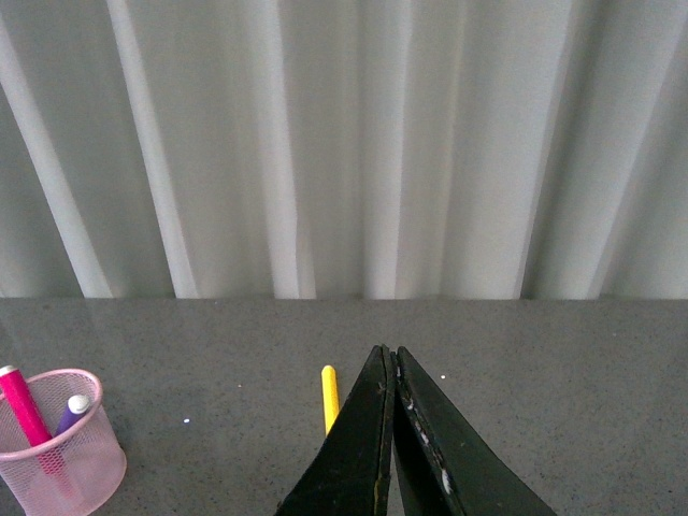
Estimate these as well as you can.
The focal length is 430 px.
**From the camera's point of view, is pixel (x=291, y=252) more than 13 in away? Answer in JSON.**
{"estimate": true}

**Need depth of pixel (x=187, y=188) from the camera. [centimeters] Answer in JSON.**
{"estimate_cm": 56.7}

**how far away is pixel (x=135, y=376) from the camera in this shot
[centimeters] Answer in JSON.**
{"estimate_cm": 50.4}

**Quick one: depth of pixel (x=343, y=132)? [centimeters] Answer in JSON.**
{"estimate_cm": 55.8}

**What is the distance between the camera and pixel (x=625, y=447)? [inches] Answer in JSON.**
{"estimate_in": 16.2}

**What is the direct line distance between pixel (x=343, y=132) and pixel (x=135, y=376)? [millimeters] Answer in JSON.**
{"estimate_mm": 395}

